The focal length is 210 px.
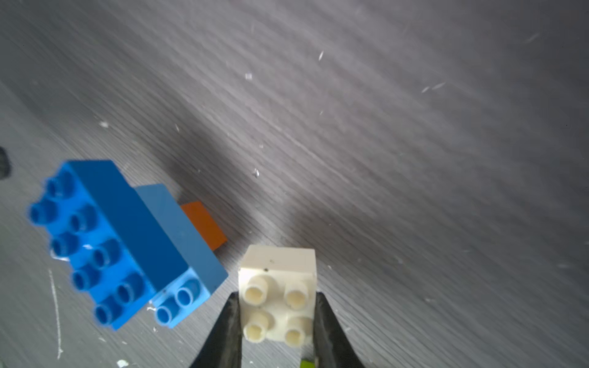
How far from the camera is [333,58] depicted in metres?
0.110

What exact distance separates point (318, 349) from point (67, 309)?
22.6 cm

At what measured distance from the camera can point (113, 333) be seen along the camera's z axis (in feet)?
0.537

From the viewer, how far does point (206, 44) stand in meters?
0.124

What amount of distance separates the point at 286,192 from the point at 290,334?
0.065 m

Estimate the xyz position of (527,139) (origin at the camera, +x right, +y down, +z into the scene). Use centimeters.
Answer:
(11.2, -1.9, 9.5)

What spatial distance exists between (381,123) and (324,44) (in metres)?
0.050

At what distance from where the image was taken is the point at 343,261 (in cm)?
11.9

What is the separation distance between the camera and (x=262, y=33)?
11.7 centimetres

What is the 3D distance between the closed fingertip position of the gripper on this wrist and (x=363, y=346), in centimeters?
6.1

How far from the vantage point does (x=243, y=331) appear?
8.1 cm

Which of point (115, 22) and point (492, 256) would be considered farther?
point (115, 22)

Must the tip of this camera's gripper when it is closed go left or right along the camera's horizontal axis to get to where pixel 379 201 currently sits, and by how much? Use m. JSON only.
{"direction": "right", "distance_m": 0.045}

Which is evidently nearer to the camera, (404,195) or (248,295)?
(248,295)

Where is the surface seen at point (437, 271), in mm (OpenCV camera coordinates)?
(80, 43, 109)

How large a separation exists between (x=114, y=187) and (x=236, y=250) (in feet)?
0.234

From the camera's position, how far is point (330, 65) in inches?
4.36

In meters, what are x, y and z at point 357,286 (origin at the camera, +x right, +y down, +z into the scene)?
(0.041, 0.054, 0.118)

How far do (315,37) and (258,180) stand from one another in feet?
0.261

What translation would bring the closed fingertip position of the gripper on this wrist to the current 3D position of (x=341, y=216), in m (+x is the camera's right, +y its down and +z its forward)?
(0.026, -0.034, 0.022)

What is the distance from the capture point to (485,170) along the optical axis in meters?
0.100

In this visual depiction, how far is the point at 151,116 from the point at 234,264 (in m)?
0.107

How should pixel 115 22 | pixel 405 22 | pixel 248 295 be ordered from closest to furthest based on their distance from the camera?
pixel 248 295
pixel 405 22
pixel 115 22

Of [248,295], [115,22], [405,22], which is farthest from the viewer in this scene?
[115,22]

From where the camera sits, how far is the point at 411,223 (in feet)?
0.358

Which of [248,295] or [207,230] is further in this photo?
[207,230]

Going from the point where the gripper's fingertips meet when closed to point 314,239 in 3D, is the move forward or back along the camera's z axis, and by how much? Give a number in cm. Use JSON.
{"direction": "forward", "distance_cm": 2.7}
